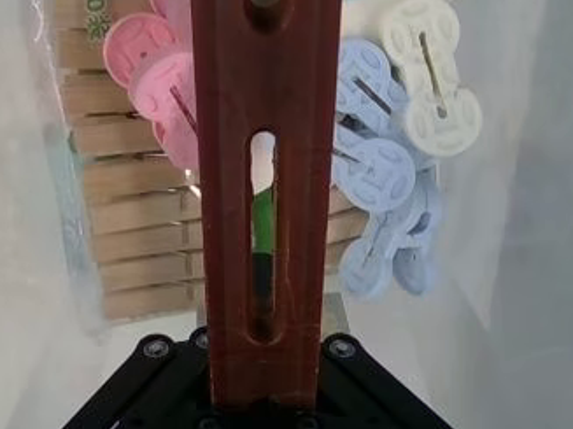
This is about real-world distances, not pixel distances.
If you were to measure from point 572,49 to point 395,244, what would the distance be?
0.336 feet

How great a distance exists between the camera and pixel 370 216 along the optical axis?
0.280 meters

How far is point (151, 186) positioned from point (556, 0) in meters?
0.168

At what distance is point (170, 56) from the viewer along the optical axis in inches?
8.33

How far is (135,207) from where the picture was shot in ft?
0.860

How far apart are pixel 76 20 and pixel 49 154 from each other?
7.0 centimetres

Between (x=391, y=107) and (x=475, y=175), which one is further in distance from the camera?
(x=475, y=175)

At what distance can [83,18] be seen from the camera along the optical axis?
0.761ft

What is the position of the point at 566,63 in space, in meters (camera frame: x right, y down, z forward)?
(0.110, -0.060, 0.287)

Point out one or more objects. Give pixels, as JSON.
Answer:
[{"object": "slotted handle", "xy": [265, 37]}]

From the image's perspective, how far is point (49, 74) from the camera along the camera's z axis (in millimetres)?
244

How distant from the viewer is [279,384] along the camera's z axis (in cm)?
13.0

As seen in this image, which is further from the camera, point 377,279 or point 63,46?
point 377,279

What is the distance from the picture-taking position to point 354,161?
10.17 inches

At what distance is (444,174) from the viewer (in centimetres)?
30.5

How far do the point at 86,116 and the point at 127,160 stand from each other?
0.072ft

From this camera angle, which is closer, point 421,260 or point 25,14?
point 25,14

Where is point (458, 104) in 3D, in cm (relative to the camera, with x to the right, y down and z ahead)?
(6.1, -4.0, 25.9)
